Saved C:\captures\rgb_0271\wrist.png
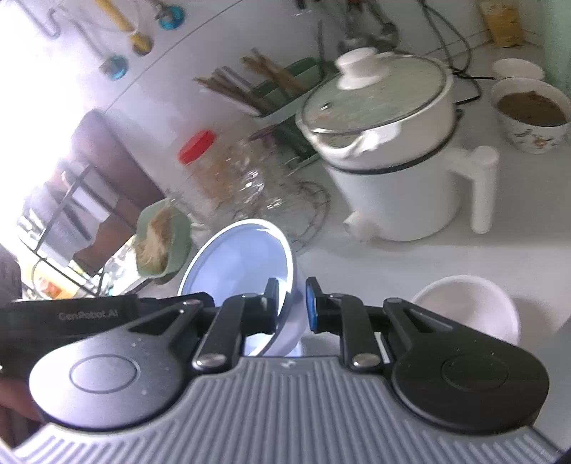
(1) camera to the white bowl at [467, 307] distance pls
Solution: 21.9 cm
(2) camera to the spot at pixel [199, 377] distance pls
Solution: 4.8 cm
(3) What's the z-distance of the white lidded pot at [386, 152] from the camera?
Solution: 21.3 cm
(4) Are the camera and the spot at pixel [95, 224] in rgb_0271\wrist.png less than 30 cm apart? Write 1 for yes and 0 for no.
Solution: 0
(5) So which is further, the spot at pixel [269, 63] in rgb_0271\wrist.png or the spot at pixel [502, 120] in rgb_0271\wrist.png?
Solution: the spot at pixel [269, 63] in rgb_0271\wrist.png
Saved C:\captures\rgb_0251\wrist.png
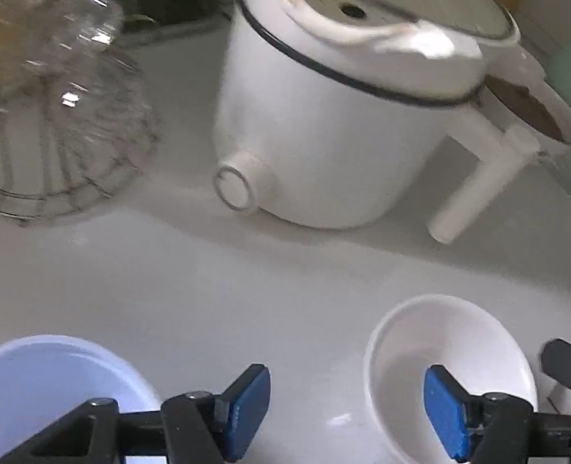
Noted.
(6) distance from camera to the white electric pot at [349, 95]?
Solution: 22.9 cm
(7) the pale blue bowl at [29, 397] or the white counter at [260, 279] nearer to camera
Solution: the pale blue bowl
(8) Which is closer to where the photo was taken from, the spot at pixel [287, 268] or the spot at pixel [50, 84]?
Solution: the spot at pixel [50, 84]
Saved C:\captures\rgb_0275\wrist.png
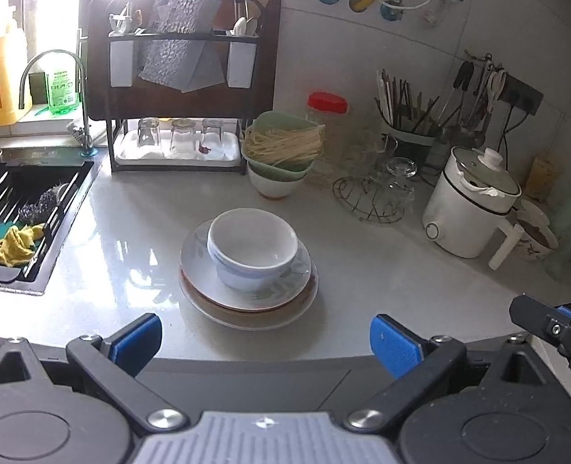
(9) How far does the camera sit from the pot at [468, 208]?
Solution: 60.7 cm
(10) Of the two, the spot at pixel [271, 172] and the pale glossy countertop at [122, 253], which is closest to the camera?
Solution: the pale glossy countertop at [122, 253]
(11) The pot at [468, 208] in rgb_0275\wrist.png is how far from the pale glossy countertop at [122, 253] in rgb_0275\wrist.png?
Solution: 63.0 cm
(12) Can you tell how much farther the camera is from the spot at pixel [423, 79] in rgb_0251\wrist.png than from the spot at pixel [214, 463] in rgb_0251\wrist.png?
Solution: 14.8 cm
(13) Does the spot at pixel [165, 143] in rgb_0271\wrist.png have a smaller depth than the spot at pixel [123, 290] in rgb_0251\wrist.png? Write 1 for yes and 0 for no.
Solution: 0
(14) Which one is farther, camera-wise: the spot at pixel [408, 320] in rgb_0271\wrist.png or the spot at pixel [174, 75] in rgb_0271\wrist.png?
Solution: the spot at pixel [174, 75] in rgb_0271\wrist.png
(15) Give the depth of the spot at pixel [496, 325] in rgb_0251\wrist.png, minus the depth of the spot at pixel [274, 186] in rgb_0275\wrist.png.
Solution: -37.8 cm
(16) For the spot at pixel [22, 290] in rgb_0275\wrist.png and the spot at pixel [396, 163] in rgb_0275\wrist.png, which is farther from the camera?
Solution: the spot at pixel [396, 163] in rgb_0275\wrist.png
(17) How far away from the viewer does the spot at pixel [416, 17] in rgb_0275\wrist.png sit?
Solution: 68.5 cm
